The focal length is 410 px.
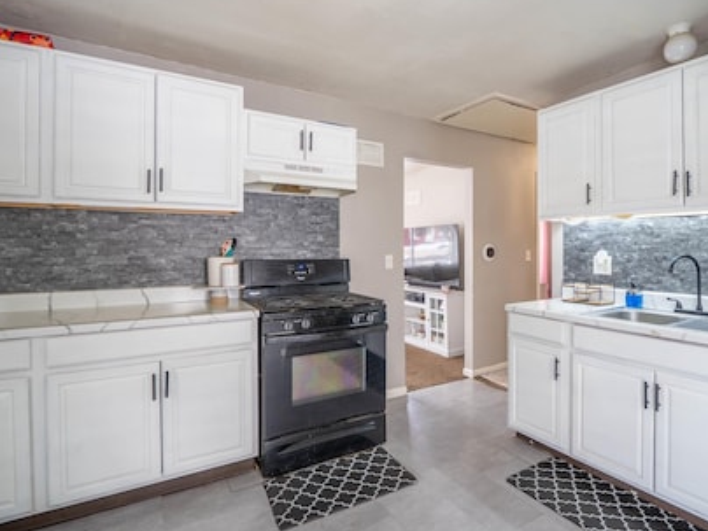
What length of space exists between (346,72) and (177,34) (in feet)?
3.38

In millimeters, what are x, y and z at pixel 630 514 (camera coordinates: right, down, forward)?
(1360, 1207, 1917)

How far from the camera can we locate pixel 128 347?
2245 millimetres

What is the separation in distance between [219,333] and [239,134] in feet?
4.05

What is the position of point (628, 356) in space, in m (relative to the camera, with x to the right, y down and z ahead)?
(1.43, 0.47, 1.97)

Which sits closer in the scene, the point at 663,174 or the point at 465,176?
the point at 663,174

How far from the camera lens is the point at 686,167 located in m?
1.96

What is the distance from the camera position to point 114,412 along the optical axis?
2.24 meters

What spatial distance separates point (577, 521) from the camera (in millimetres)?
1912

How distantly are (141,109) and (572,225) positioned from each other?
2.98 meters

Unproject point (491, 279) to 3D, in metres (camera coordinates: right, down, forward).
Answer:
(1.50, 0.13, 4.20)

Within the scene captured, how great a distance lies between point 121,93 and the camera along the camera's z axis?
2.41m

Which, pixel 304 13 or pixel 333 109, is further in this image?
pixel 333 109

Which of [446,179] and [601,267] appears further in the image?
[446,179]

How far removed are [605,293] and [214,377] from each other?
249 cm

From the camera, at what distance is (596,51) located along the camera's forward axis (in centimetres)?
231

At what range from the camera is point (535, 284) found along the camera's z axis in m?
4.55

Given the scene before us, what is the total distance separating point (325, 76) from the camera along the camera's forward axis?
114 inches

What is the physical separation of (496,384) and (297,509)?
2.33 m

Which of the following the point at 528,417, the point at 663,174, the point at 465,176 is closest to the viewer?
the point at 663,174

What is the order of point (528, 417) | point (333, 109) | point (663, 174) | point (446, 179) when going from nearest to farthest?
1. point (663, 174)
2. point (528, 417)
3. point (333, 109)
4. point (446, 179)

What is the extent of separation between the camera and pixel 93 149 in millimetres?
2382

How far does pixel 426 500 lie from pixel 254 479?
3.24 ft
